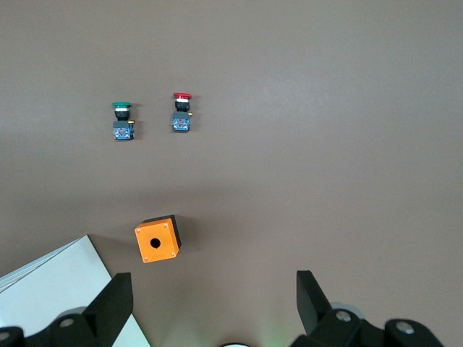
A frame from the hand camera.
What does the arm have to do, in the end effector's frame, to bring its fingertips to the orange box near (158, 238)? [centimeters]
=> left: 14.1 centimeters, then down: 11.9 centimeters, then forward: 40.6 centimeters
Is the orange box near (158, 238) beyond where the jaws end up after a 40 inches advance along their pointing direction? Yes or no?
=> no
